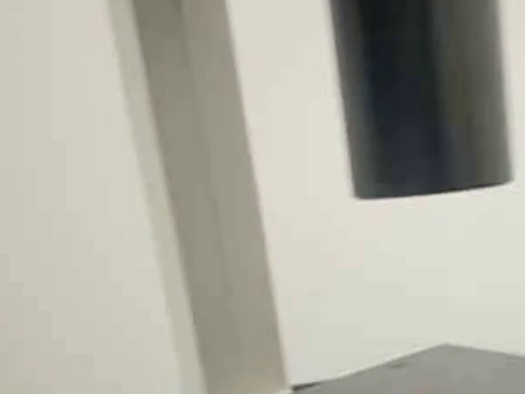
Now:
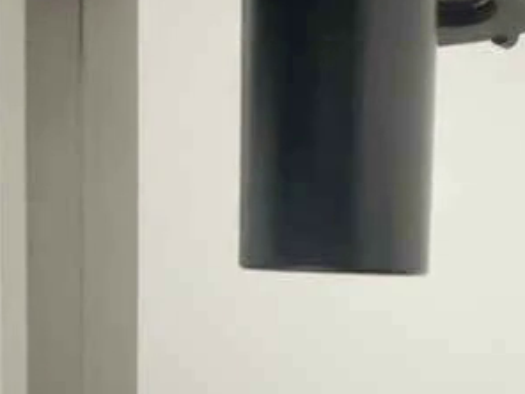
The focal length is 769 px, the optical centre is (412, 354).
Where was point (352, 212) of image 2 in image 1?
[439, 138]
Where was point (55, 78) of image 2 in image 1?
[162, 38]
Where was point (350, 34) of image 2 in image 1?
out of view
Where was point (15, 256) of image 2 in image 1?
[155, 204]
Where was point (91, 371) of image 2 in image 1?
[232, 295]
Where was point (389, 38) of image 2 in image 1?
out of view
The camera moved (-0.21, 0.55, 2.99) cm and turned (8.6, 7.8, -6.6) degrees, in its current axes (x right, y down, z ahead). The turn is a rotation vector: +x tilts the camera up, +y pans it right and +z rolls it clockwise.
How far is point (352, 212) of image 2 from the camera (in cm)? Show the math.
In image 1: (439, 138)
Lens distortion: small
Without the rotation = (439, 138) rotated by (-8.6, -7.8, 6.6) degrees = (352, 256)
Parallax in y = 256 − 212 = 44 px
Pixels from centre = 256 − 354 = -98 px
Depth = (focal length × move down − pixels from centre × move ahead) ÷ parallax = (769 × 0.55 − (-98) × 2.99) ÷ 44 = (422.95 − (-293.02)) ÷ 44 = 715.97 ÷ 44 = 16.3 cm
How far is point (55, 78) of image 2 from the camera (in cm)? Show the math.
In image 1: (162, 38)
Lens distortion: small
Without the rotation = (162, 38) rotated by (-8.6, -7.8, 6.6) degrees = (89, 122)
Parallax in y = 122 − 78 = 44 px
Pixels from centre = 122 − 354 = -232 px
Depth = (focal length × move down − pixels from centre × move ahead) ÷ parallax = (769 × 0.55 − (-232) × 2.99) ÷ 44 = (422.95 − (-693.68)) ÷ 44 = 1116.63 ÷ 44 = 25.4 cm
